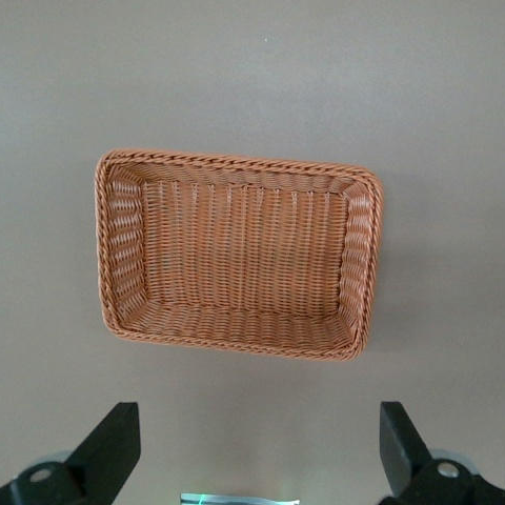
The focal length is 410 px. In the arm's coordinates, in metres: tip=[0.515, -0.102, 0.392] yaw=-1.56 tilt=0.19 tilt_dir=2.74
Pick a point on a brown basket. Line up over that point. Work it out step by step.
Brown basket: at (236, 162)
Going straight down, the gripper lands at: (300, 227)
Error right in the picture ≈ -0.066 m
Error up in the picture ≈ 0.088 m
Picture right, in the arm's axes = (cos(yaw), sin(yaw)) = (cos(-1.56), sin(-1.56)) = (0.011, -1.000)
Picture up, in the arm's axes = (-sin(yaw), cos(yaw)) = (1.000, 0.011)
Move = error right × picture right + error up × picture up = -0.066 × (0.011, -1.000) + 0.088 × (1.000, 0.011) = (0.087, 0.067) m
Target = tip + move = (0.515, -0.102) + (0.087, 0.067) = (0.602, -0.035) m
Distance to move = √(0.087² + 0.067²) = 0.110 m
Lined up before moving (within 0.02 m)? 0.110 ≥ 0.02, so no
